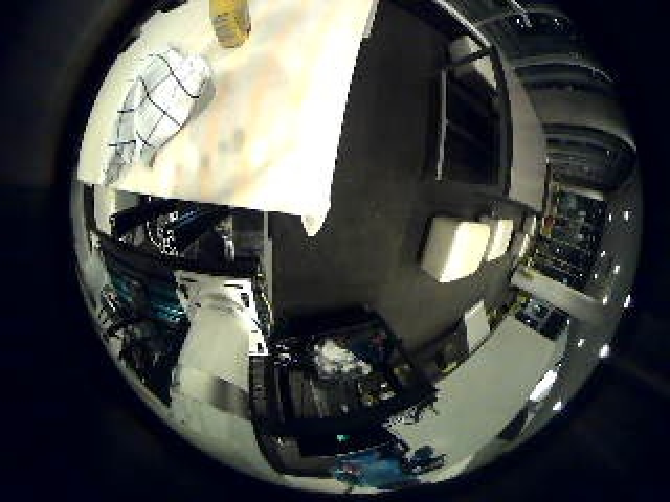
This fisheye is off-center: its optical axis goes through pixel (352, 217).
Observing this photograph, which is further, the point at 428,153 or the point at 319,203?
the point at 428,153

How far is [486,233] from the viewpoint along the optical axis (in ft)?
4.521

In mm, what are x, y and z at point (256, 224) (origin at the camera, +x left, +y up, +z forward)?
(387, -55, 511)

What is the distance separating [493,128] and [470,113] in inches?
24.08

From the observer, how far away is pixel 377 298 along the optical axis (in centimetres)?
127.9

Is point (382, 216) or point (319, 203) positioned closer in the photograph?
point (319, 203)

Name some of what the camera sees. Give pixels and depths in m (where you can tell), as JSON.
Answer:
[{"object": "pale table", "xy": [277, 126], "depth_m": 0.205}, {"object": "dark grid", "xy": [158, 99]}, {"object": "yellow spray bottle", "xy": [229, 21]}]

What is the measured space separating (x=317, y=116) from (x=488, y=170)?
7.680ft

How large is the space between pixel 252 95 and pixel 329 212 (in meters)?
0.825

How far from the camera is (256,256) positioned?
525mm

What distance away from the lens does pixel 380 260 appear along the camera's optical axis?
120.9 cm

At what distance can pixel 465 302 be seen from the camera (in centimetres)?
216.4

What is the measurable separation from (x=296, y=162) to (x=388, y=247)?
3.643 ft

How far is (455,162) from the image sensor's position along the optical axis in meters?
1.369

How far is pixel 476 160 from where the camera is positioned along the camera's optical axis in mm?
1527

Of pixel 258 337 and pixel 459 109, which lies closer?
pixel 258 337

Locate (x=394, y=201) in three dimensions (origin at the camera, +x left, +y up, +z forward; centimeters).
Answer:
(-25.5, 6.1, 117.2)

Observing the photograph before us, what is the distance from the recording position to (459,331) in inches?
90.76
